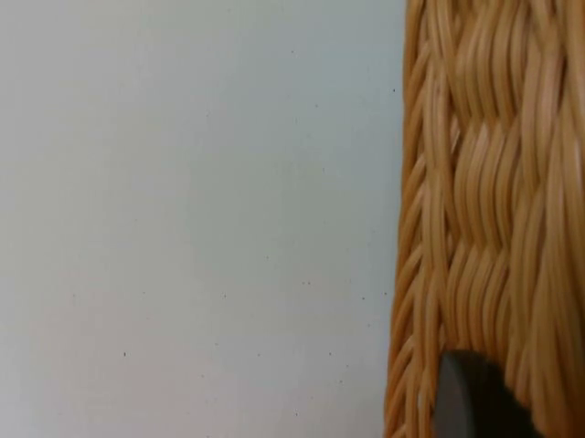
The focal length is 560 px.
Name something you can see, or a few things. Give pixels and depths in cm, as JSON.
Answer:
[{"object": "bare white tabletop", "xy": [182, 219], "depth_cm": 23.3}]

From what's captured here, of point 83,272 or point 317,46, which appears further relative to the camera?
point 317,46

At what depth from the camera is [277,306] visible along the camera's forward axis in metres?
0.25

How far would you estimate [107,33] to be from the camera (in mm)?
223

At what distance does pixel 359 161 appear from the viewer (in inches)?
10.98

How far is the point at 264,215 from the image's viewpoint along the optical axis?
251 millimetres

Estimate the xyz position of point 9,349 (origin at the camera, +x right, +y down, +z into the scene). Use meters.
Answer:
(-0.100, 0.042, 0.197)

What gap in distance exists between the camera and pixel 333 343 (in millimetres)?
264

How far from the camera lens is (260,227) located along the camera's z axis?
25.0 centimetres

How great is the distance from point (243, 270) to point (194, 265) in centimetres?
2.3

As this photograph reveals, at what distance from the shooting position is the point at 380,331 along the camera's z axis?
0.28 m

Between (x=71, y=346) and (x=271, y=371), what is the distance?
84 millimetres

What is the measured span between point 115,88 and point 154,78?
17 millimetres

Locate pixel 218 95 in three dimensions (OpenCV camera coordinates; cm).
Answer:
(-3.4, -5.8, 24.5)

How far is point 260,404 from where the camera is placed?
24.3 centimetres

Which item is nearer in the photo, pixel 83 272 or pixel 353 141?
pixel 83 272

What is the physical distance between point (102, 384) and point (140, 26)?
14.2cm
